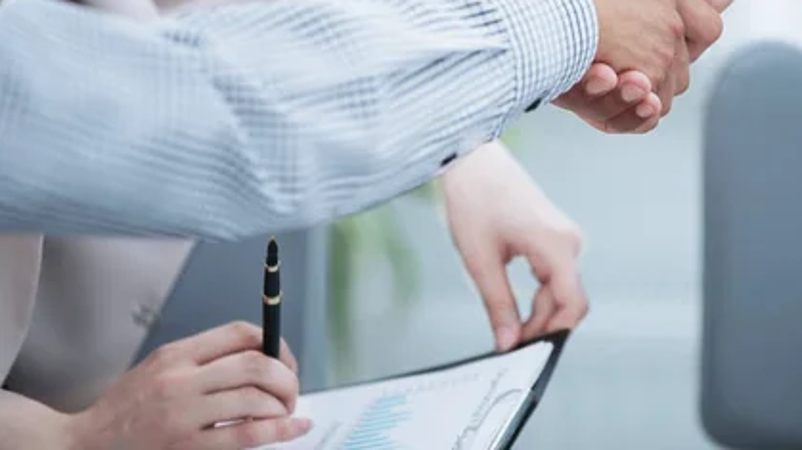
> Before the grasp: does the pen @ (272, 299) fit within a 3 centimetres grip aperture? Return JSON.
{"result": true}
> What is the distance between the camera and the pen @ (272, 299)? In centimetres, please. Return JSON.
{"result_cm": 147.9}
